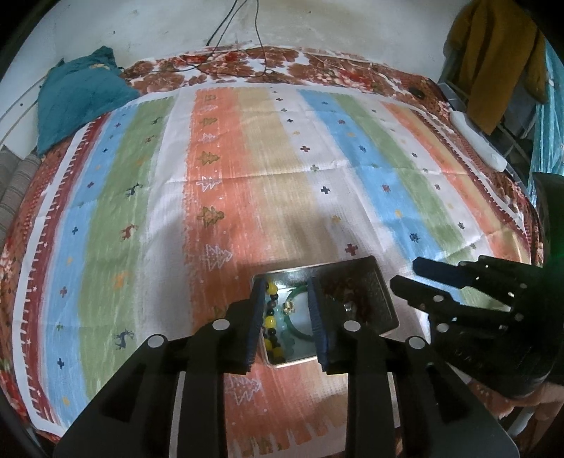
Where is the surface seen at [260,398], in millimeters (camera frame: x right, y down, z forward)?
(-28, 182, 185)

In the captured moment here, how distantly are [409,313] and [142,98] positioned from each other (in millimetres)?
863

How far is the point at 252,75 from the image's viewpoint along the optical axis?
0.614m

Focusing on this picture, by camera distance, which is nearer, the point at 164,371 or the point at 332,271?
the point at 164,371

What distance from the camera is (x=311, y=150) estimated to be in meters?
0.419

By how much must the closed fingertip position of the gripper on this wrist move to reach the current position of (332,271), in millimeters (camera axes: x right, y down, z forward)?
(54, 10, 110)

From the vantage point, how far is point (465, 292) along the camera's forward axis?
29.5 centimetres

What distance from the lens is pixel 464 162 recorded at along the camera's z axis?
1.912 feet

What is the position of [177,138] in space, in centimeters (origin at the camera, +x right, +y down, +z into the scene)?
(-23.0, -19.9, 38.9)

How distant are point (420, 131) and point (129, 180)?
0.877 metres

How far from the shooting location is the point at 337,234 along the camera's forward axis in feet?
1.058

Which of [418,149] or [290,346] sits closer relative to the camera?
[290,346]

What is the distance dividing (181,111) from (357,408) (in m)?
0.612

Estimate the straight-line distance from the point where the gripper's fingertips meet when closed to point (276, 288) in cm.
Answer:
11.9

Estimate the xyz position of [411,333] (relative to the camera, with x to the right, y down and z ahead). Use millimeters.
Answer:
(174, 140, 239)

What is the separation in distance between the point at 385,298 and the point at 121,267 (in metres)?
0.341

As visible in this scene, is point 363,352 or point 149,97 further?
point 149,97

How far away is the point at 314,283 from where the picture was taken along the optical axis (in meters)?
0.113

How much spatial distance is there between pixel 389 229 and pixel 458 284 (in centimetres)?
21.5

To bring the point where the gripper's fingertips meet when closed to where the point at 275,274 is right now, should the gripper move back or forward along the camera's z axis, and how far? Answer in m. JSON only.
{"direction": "forward", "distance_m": 0.088}

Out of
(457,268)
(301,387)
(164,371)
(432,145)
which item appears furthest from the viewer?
(432,145)

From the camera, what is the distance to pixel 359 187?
0.381 meters

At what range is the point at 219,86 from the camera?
54.1 cm

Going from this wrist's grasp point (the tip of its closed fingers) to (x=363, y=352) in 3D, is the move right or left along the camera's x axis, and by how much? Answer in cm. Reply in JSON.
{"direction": "right", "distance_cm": 2.7}

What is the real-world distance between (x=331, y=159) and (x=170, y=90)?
1.853ft

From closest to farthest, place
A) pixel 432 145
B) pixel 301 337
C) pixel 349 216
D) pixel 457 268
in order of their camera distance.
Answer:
pixel 457 268, pixel 301 337, pixel 349 216, pixel 432 145

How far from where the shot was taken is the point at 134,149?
36.2 cm
